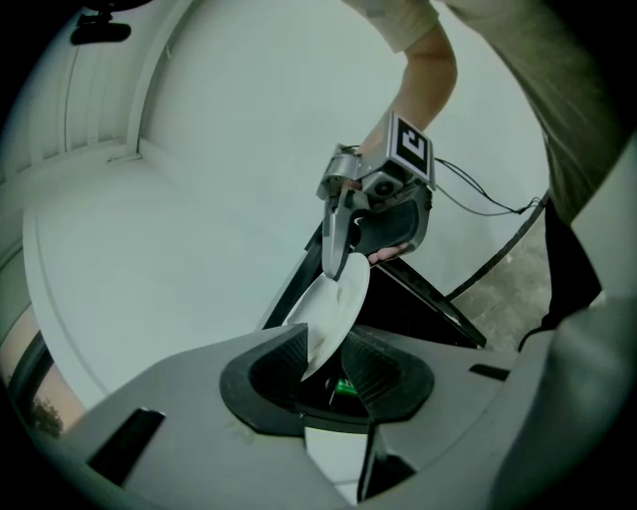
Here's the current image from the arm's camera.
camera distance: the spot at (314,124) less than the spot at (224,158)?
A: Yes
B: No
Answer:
A
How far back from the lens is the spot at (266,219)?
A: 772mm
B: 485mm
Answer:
A
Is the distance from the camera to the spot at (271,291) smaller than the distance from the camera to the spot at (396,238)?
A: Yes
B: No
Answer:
B
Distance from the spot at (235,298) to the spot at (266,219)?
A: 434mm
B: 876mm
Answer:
A
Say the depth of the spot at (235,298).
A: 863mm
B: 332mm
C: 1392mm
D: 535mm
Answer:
D
